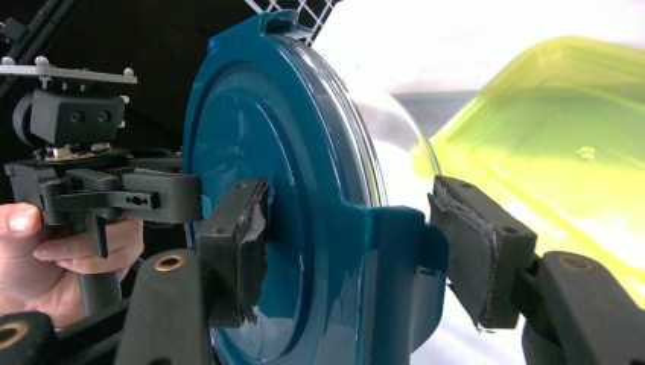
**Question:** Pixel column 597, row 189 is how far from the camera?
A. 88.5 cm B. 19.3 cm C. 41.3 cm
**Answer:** B

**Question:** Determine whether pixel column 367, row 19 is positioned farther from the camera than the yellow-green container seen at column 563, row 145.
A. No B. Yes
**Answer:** B

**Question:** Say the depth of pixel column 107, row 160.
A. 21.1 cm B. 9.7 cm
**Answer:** A

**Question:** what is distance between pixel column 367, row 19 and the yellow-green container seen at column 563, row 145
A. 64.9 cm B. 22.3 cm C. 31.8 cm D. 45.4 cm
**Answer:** C

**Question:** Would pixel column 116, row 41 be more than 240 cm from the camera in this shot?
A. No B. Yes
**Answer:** A

